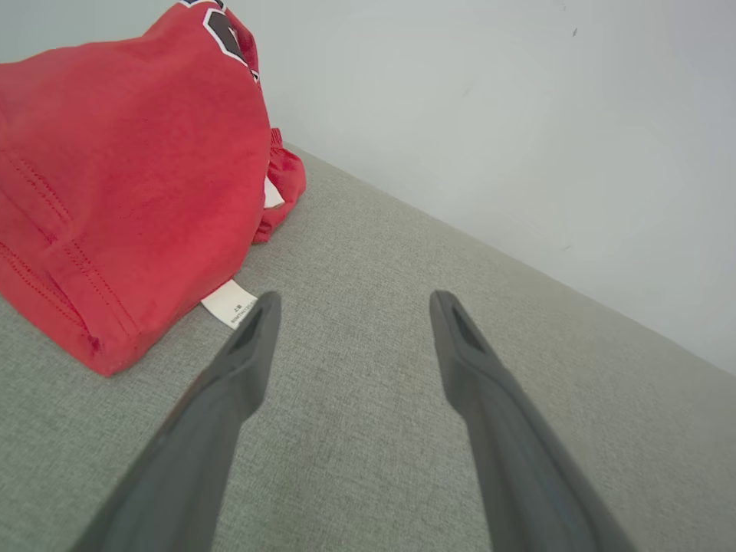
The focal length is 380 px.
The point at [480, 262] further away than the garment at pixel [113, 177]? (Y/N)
Y
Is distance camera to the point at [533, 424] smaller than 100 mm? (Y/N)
Y
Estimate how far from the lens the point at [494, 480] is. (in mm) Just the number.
67
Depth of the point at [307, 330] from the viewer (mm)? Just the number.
227
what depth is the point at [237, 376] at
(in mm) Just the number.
77
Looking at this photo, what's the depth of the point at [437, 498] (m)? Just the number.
0.183
